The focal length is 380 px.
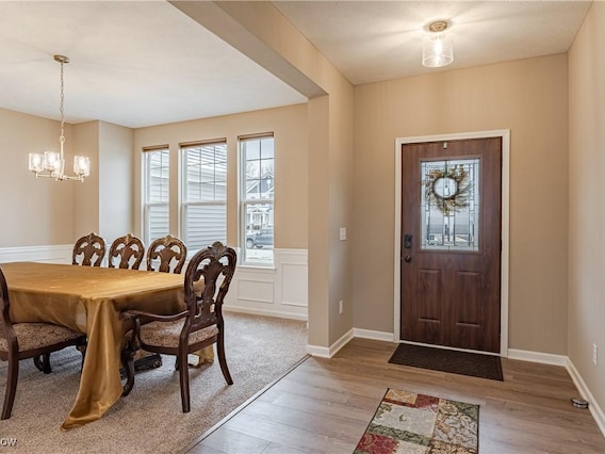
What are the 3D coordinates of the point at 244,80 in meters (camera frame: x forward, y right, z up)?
(3.93, -0.60, 1.52)

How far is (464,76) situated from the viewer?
3.52m

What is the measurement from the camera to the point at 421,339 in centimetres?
371

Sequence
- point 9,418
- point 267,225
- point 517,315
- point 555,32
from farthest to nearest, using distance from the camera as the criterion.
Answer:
point 267,225
point 517,315
point 555,32
point 9,418

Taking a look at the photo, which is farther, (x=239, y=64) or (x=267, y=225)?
(x=267, y=225)

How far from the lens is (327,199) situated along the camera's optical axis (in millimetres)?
3415

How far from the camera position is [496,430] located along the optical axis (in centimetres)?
222

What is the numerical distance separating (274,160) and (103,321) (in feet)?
10.1

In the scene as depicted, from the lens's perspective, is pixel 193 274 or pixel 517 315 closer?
pixel 193 274

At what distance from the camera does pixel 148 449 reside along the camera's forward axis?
199 cm

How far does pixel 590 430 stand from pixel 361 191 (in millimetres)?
2536

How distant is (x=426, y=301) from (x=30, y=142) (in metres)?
5.42

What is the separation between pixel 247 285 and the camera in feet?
16.8

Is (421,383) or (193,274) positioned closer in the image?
(193,274)

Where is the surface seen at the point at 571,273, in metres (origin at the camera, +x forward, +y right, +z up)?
(3.08, 2.16, -0.37)

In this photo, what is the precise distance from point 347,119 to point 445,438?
2.84 metres

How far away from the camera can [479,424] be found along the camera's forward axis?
2.28m

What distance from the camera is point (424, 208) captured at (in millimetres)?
3688

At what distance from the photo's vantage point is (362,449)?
6.62 feet

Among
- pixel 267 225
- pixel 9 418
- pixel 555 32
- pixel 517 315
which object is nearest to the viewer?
pixel 9 418

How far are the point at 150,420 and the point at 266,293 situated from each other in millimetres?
2757

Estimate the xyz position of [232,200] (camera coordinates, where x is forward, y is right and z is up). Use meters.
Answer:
(5.17, -0.95, 0.36)

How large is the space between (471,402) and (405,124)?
2.48 metres
